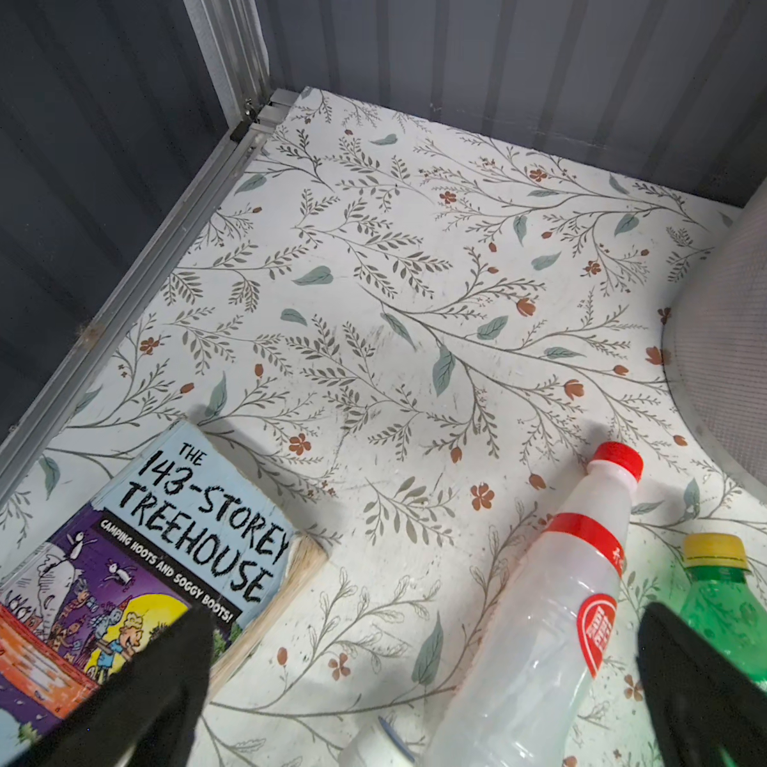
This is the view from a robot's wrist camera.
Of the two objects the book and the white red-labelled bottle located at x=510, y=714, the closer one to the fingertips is the white red-labelled bottle.
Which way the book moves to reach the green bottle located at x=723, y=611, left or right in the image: right.
